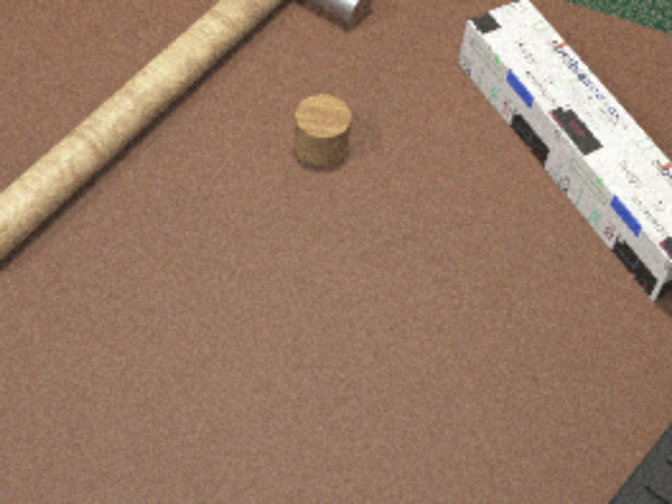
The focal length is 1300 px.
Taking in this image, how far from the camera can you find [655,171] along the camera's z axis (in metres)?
0.710

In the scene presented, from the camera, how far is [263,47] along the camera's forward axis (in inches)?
31.23

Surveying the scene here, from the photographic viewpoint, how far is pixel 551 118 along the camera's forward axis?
727 millimetres

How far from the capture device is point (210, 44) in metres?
0.761

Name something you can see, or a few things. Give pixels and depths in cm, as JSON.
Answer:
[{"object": "hammer", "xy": [166, 77], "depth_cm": 74.3}, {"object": "box", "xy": [591, 148], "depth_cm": 71.6}, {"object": "cylinder", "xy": [322, 131], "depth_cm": 72.6}]

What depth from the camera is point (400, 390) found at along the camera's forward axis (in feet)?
2.198

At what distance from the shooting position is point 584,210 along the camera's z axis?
73.5 centimetres

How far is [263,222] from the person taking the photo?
0.722 m

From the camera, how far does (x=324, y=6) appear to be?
802mm
